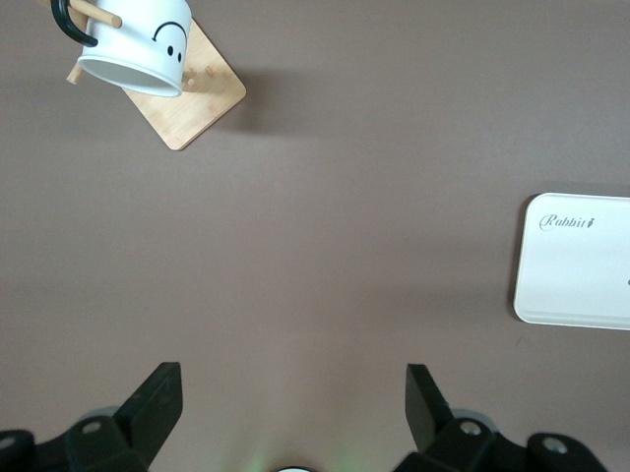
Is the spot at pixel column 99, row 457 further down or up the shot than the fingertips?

down

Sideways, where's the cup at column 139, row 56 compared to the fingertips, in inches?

6.0 inches to the left

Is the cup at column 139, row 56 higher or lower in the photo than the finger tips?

higher

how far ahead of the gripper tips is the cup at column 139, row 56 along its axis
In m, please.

0.198 meters

